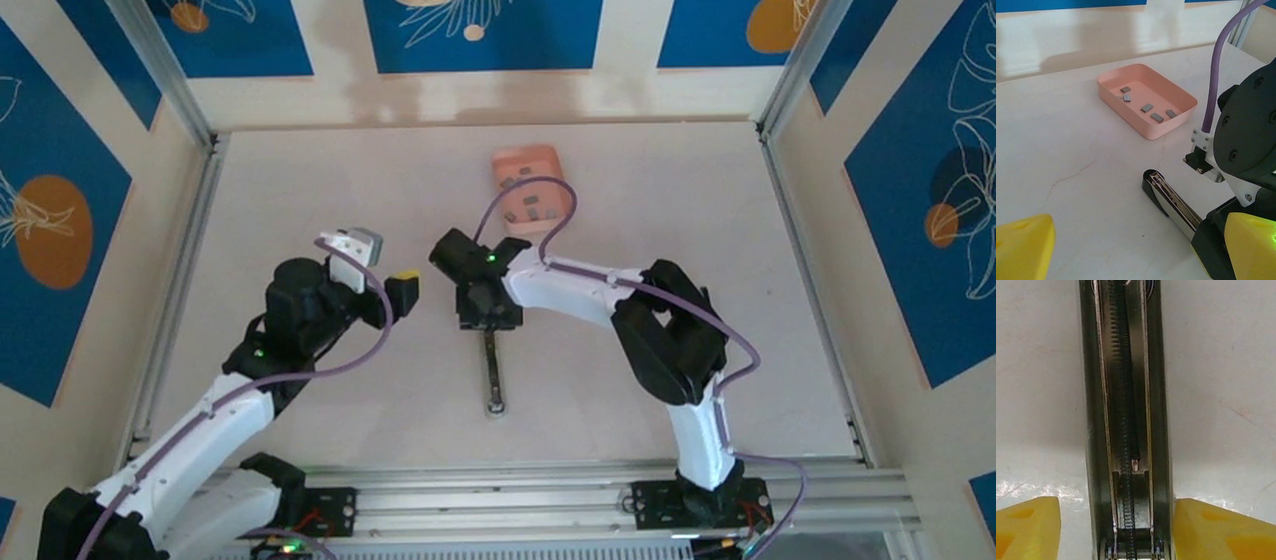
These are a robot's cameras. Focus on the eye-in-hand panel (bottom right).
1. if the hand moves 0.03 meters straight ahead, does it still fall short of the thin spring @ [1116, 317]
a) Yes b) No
b
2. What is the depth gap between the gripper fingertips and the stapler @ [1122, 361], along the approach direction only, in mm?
10 millimeters
